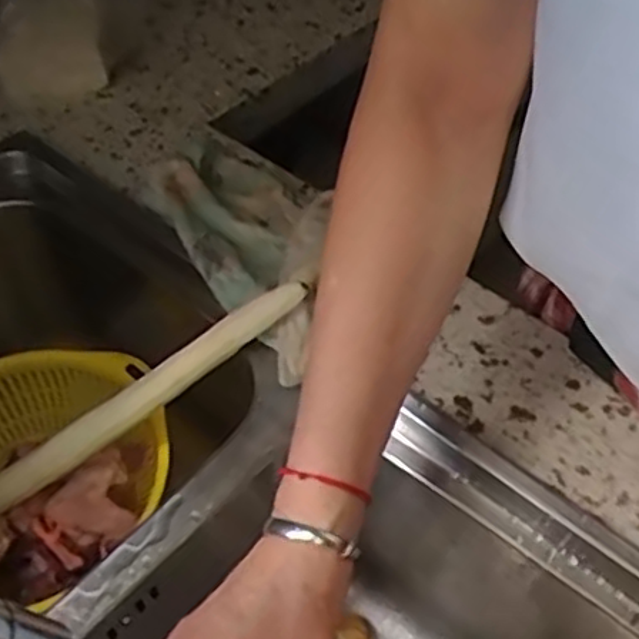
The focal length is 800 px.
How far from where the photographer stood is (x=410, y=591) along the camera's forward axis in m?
0.61

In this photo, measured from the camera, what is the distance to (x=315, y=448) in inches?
14.59

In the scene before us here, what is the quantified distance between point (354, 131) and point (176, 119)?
1.147 ft

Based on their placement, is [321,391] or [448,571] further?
[448,571]

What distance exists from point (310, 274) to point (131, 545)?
7.85 inches

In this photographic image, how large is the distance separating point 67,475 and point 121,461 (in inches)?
1.59

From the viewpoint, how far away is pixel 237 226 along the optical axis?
1.922ft

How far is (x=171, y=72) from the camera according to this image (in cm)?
73.3

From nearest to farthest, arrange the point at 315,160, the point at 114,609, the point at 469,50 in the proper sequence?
the point at 469,50 → the point at 114,609 → the point at 315,160

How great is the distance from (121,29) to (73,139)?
106mm

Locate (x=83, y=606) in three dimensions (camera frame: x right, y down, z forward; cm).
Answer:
(-12.5, 15.2, 44.4)

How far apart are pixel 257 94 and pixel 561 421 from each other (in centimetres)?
40.3

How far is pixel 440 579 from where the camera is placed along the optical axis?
2.049 ft

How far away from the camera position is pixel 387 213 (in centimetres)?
36.9

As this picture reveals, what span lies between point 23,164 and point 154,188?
4.54 inches

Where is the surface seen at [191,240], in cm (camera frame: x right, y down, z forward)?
(-9.0, -5.6, 57.4)

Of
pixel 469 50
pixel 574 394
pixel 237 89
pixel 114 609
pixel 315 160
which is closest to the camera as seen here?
pixel 469 50

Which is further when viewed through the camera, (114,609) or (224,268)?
(224,268)

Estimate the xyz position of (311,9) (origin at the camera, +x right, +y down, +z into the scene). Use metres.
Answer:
(-0.008, -0.317, 0.810)

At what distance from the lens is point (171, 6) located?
2.719 ft

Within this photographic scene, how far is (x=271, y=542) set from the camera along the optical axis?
1.235 ft

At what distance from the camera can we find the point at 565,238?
327 millimetres

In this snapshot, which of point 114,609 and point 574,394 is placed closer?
point 114,609
